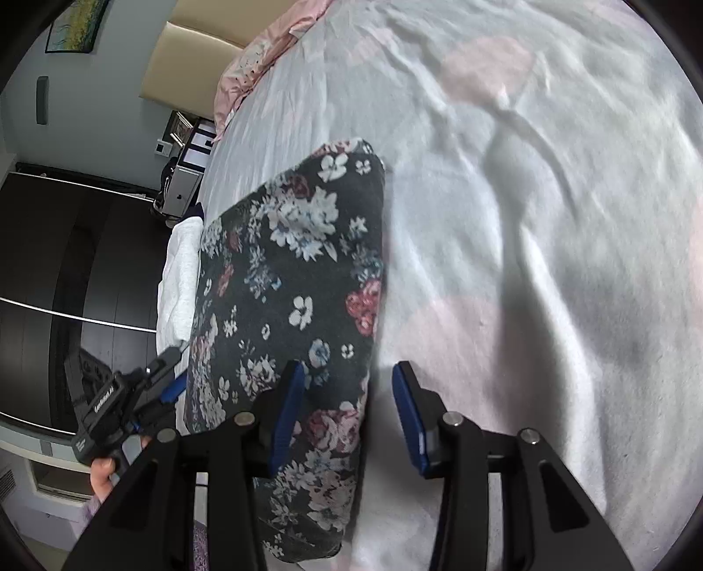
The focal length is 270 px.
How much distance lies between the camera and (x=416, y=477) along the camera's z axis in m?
0.10

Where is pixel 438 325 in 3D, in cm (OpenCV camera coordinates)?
(3.9, 1.2, 11.3)

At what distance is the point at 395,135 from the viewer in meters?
0.15

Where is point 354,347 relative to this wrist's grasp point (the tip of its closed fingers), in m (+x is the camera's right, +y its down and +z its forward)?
(0.002, -0.013, -0.003)

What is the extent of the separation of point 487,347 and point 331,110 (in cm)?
25.0

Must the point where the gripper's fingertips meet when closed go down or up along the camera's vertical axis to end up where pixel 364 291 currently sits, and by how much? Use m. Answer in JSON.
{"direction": "up", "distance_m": 0.039}

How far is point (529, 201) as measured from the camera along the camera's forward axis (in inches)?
3.38

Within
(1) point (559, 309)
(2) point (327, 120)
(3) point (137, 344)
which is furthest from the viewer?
(3) point (137, 344)

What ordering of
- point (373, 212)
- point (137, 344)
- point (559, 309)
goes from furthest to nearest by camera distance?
point (137, 344) > point (373, 212) > point (559, 309)

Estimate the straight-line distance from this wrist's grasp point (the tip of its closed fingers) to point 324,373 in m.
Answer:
0.01

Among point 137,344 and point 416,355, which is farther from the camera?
point 137,344

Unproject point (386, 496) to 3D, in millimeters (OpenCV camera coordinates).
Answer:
(20, 105, 112)

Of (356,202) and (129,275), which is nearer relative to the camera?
(356,202)

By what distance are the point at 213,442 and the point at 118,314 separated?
177.0cm

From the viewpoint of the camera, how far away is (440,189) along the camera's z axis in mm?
120

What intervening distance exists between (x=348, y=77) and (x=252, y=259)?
0.21m

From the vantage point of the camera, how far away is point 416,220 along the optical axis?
0.13 meters

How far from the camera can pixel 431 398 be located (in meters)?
0.09

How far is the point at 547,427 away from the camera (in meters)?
0.07

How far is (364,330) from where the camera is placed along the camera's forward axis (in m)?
0.13

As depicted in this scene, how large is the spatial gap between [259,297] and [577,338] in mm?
168

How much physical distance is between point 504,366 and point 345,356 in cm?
7.2

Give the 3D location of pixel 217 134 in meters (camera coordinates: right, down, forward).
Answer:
(-0.486, -0.603, 0.783)

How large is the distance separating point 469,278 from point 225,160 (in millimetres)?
688

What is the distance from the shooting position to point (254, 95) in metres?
0.56

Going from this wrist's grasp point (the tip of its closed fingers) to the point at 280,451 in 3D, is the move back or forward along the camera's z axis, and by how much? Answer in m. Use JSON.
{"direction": "back", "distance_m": 0.056}
